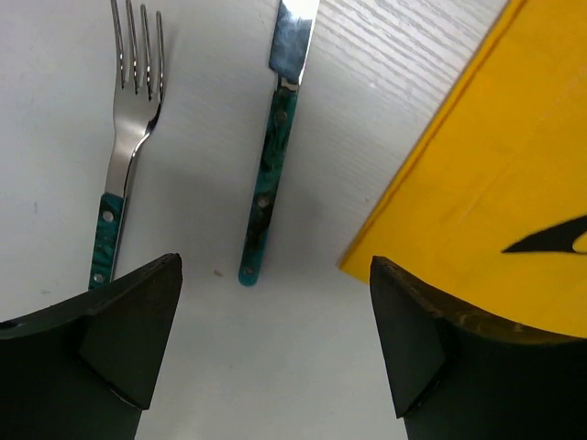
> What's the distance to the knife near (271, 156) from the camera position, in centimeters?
about 18.5 cm
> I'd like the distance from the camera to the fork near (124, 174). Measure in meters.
about 0.199 m
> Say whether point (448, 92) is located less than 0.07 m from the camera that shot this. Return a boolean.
false
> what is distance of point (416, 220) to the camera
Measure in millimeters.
about 202 mm
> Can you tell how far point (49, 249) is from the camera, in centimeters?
about 22.8 cm
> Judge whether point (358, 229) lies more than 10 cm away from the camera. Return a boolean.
true
